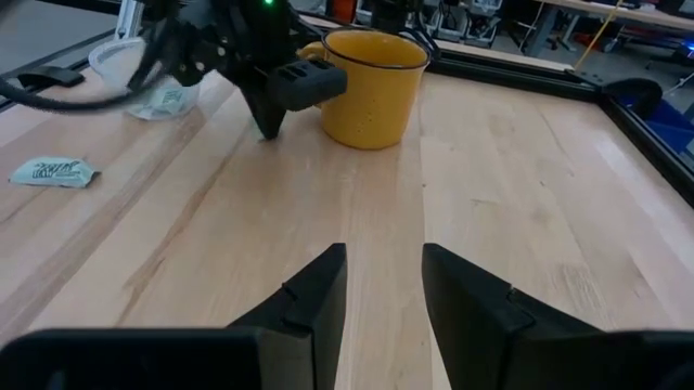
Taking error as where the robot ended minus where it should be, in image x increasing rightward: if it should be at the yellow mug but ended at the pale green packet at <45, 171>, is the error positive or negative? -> negative
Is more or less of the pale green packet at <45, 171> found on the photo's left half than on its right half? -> more
